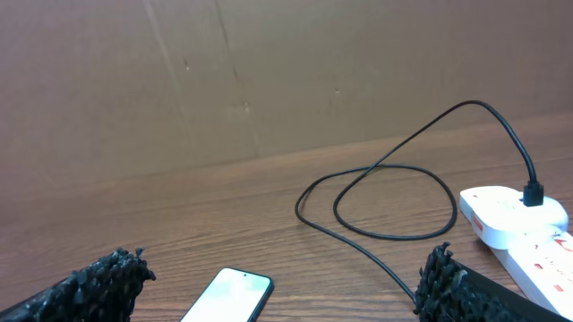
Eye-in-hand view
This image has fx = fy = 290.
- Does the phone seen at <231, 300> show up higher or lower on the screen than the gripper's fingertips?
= lower
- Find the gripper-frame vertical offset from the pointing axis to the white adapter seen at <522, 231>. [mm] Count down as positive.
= 95
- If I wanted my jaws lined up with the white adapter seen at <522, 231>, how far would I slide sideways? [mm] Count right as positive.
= 213
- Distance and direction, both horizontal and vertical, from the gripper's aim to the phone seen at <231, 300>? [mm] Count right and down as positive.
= (-58, 198)
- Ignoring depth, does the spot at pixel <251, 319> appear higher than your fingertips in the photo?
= no
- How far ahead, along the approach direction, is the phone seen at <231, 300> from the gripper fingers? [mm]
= 149
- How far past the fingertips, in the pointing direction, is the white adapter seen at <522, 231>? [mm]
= 138
